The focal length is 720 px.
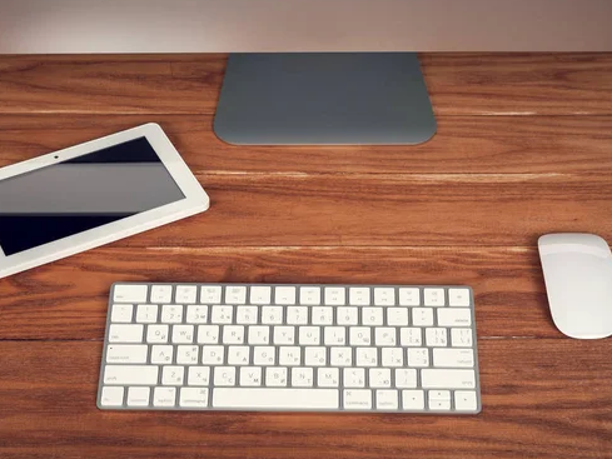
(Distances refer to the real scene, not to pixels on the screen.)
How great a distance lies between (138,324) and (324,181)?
24 cm

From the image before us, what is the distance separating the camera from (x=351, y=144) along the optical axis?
2.50 feet

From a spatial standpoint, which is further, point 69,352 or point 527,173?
point 527,173

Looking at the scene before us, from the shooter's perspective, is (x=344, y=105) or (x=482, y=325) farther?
(x=344, y=105)

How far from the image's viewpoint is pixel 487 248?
0.68 m

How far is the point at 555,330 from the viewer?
629 millimetres

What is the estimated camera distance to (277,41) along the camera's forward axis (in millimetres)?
689

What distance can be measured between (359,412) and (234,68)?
0.44 m

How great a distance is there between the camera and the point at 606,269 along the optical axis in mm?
650

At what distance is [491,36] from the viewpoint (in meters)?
0.69

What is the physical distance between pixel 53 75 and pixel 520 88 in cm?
54

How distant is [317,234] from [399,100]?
20cm

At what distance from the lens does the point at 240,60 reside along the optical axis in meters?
0.84

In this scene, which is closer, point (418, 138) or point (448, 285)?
point (448, 285)

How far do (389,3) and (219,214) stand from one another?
26 cm

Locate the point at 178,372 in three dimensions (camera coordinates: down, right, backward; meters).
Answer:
(0.12, -0.10, -0.59)

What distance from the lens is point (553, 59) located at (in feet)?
2.82

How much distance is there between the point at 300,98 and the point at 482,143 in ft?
0.67

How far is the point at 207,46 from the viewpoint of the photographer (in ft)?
2.26

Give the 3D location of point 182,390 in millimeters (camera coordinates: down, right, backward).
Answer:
(131, -100, -582)

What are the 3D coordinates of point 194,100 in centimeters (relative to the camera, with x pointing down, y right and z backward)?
(-15, -13, -81)
